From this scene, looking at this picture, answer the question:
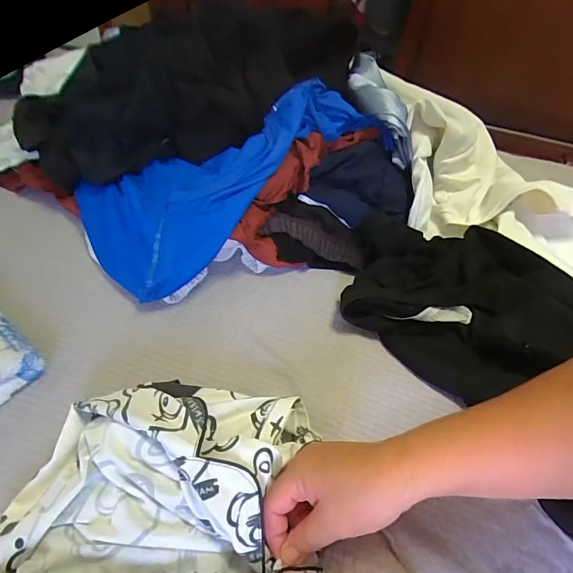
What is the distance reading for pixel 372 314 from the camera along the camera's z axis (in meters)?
0.443

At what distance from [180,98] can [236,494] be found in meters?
0.458

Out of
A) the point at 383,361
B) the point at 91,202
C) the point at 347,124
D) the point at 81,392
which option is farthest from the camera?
the point at 347,124

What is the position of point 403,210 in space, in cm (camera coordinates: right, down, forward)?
(17.0, -11.1, 54.9)

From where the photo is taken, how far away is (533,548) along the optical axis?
33.1 cm

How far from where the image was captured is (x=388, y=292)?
44.9 centimetres

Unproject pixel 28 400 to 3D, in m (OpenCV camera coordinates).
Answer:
(-0.255, 0.113, 0.374)

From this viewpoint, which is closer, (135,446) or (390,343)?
(135,446)

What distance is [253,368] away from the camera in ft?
1.358

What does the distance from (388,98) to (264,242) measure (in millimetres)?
318

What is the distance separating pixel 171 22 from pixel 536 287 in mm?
587

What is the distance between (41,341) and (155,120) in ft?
1.018

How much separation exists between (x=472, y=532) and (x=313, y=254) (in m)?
0.340

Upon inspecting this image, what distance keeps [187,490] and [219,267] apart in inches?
11.56

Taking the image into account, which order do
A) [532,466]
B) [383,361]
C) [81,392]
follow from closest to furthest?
[532,466], [81,392], [383,361]

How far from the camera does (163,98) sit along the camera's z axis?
48.7cm

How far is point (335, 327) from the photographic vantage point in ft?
1.528

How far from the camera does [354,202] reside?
0.543 m

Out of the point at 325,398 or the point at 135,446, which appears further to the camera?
the point at 325,398

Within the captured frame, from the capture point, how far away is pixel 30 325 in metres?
0.428

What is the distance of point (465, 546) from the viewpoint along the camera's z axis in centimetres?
32.7

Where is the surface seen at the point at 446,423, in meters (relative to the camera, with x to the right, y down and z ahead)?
(0.113, 0.097, 0.268)

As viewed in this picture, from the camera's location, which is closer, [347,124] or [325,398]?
[325,398]
